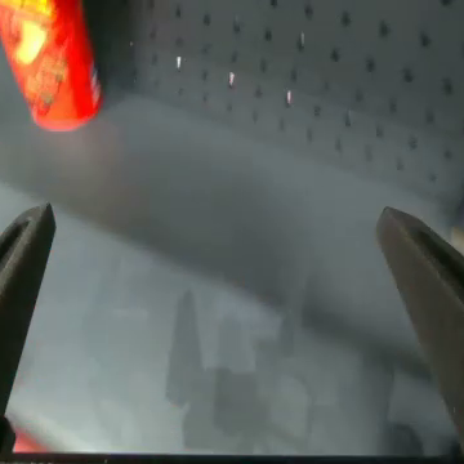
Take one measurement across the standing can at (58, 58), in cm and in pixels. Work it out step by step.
True size ≈ 6.7 cm
Edge pixels: (12, 68), (92, 51)
Size in the image = √((92 − 12)² + (68 − 51)²) = 82 px
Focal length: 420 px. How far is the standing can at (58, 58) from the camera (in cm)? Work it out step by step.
Depth = focal length × true size ÷ size in the image = 420 × 6.7 ÷ 82 = 34.3 cm
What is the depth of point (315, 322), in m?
0.29
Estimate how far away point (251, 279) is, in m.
0.31
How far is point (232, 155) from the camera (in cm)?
37.2
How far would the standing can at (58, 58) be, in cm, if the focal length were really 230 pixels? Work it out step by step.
Depth = focal length × true size ÷ size in the image = 230 × 6.7 ÷ 82 = 18.8 cm
